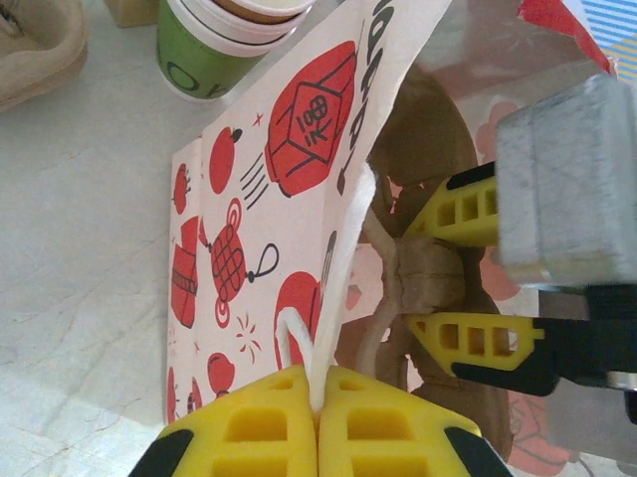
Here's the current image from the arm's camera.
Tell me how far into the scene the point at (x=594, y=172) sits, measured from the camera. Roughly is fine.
8 centimetres
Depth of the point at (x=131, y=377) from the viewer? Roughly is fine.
28 centimetres
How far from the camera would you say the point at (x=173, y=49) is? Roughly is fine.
26 centimetres
